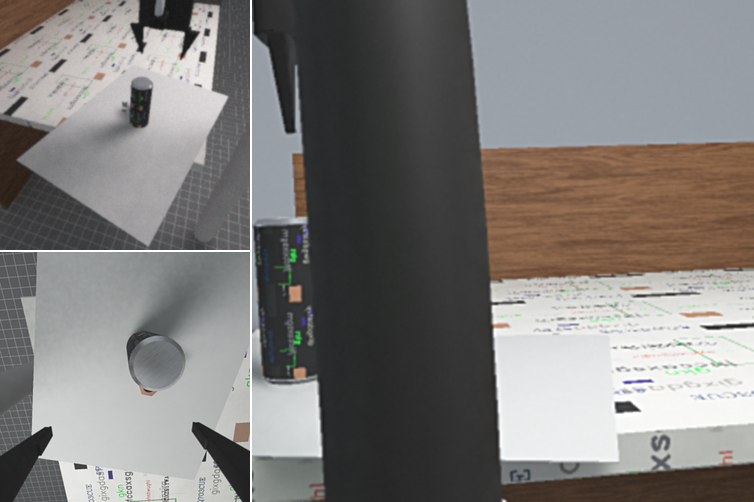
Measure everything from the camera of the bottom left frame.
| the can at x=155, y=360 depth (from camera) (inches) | 5.9 |
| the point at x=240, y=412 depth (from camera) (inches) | 12.6 |
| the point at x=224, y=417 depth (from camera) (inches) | 12.7 |
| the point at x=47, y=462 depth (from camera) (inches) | 49.3 |
